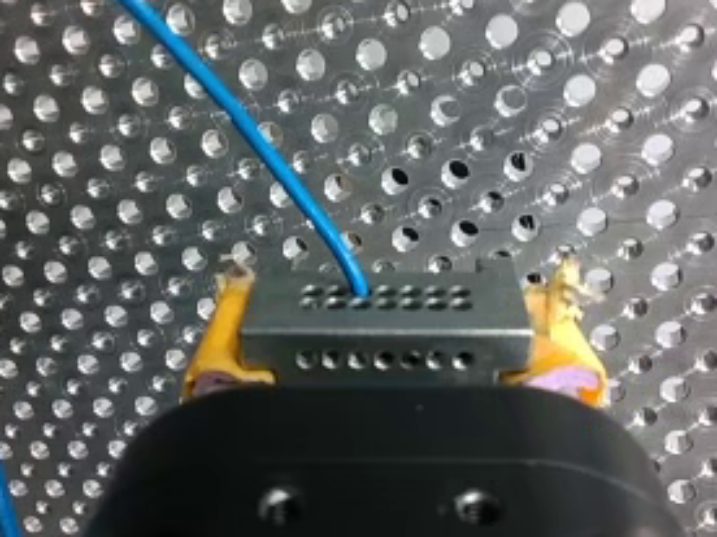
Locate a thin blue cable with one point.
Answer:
(263, 149)

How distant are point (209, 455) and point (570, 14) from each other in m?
0.18

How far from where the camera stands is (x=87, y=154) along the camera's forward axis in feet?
0.91

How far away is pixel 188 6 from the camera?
0.25 meters

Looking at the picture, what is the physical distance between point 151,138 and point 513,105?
123 mm

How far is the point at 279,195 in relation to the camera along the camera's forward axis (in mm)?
265

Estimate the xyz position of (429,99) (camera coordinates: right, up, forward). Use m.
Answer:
(0.022, 0.052, 0.236)

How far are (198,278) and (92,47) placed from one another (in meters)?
0.09

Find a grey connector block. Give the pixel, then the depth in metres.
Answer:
(380, 343), 0.112 metres

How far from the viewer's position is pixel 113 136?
0.893 ft

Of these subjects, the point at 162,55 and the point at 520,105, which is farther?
the point at 162,55

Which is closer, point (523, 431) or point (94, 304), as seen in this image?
point (523, 431)

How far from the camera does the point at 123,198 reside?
0.28 m

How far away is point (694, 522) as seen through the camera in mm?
266

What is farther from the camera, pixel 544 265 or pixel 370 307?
pixel 544 265

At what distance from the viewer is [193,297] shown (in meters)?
0.29

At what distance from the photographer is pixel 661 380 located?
250 millimetres

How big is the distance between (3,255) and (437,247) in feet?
0.56

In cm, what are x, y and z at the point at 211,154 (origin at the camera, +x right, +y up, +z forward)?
(-5.0, 3.9, 26.5)
